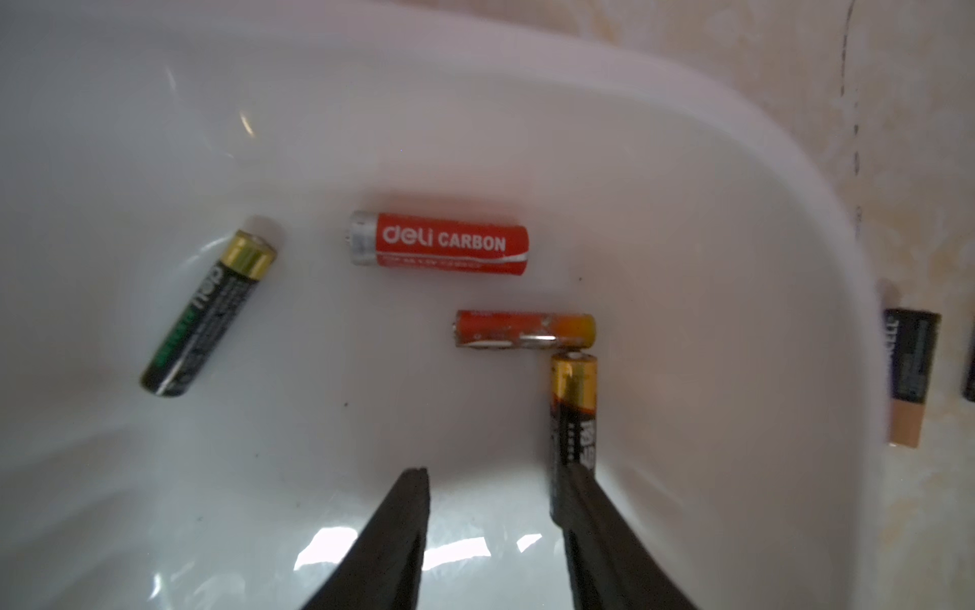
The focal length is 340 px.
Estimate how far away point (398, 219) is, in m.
0.092
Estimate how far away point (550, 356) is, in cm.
11.3
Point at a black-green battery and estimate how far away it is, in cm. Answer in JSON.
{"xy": [207, 322], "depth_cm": 8.7}
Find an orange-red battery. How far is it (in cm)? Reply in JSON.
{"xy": [525, 329], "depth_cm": 10.3}
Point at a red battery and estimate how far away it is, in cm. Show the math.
Pixel: (439, 247)
Edge pixels: (349, 237), (529, 249)
Size in the image = sqrt((529 - 349)^2 + (249 - 237)^2) = 180 px
Real size: about 4.9 cm
Distance = focal length * real size / size in the image = 340 * 4.9 / 180 = 9.3 cm
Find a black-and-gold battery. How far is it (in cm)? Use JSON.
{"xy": [573, 417], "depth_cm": 10.2}
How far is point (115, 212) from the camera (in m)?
0.089
